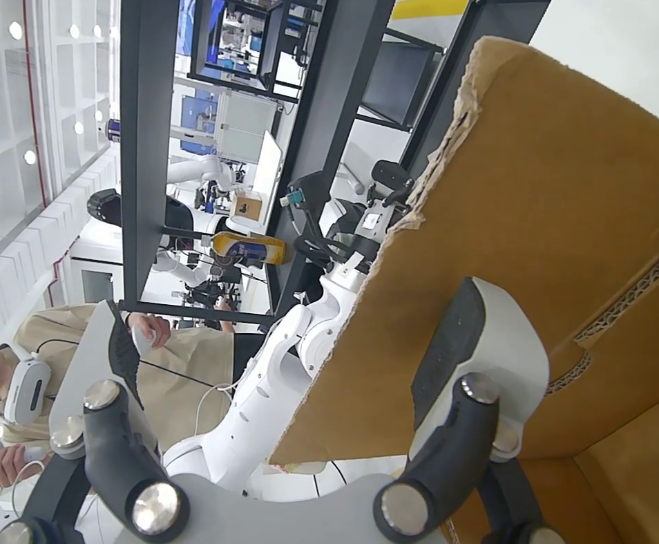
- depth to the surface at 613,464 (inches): 9.8
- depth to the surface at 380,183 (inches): 17.1
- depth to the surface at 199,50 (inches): 46.5
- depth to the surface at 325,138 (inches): 23.7
